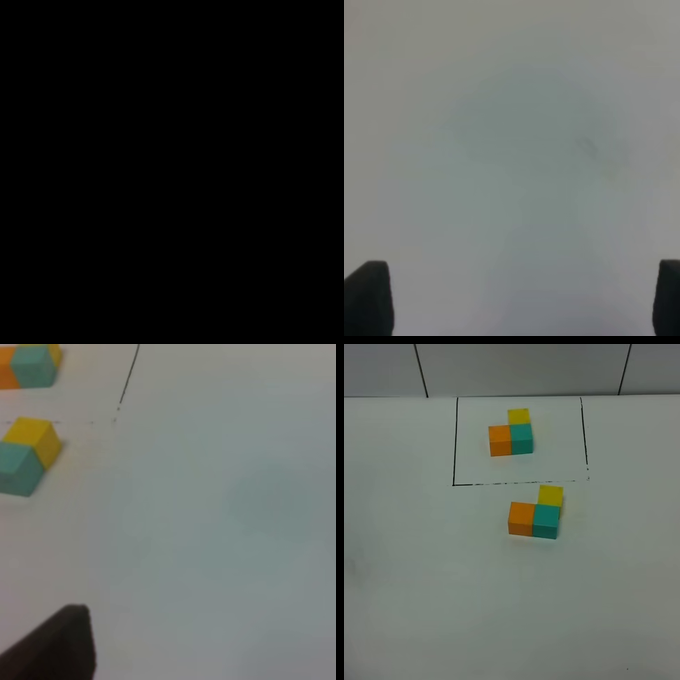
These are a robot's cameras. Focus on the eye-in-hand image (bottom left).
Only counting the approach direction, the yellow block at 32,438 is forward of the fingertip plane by 0.341 m.
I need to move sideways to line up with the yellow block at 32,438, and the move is 0.187 m left.
